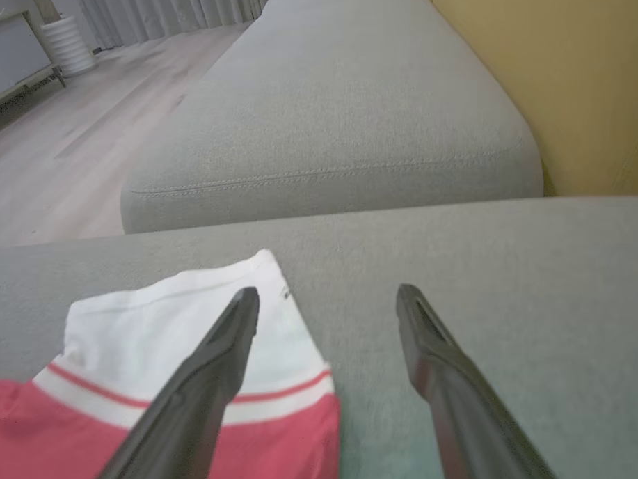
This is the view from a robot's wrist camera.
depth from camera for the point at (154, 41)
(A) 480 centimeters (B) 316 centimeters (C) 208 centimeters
(B) 316 centimeters
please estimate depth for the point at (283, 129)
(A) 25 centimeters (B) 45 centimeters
(B) 45 centimeters
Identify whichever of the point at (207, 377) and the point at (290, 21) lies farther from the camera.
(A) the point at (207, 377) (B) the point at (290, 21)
(B) the point at (290, 21)
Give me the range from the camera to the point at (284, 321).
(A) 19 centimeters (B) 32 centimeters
(A) 19 centimeters
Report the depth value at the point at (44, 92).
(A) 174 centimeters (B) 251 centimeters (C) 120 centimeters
(B) 251 centimeters
